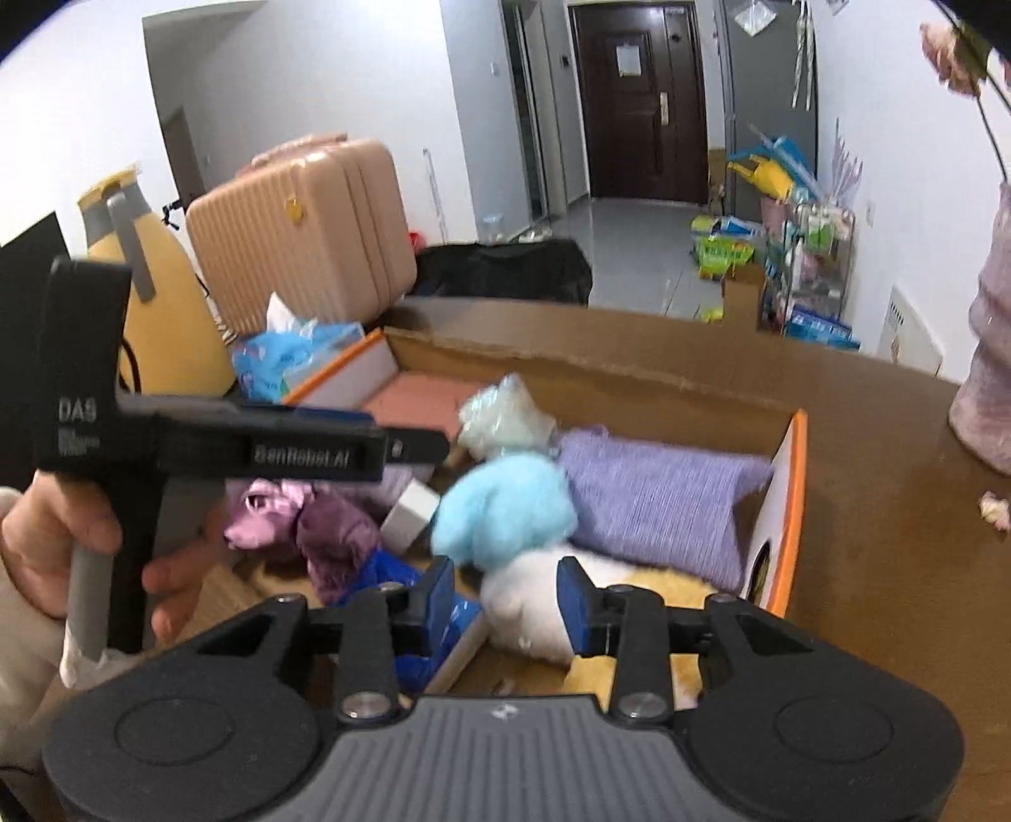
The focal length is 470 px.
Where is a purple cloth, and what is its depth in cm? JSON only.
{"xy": [307, 520], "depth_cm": 24.8}
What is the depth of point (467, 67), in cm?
202.3
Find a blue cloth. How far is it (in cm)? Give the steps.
Position in the image: (510, 506)
Edges: (431, 543), (567, 482)
Span in pixels = √((567 - 431)² + (543 - 482)²) = 149 px
Actual span ≈ 8.0 cm
Distance from the camera = focal length × actual span / span in pixels = 470 × 8.0 / 149 = 25.2 cm
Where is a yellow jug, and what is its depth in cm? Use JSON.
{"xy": [174, 337], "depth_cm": 40.7}
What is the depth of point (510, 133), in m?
2.635
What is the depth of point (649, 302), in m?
2.187
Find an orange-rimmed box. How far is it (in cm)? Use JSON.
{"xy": [637, 403], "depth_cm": 28.9}
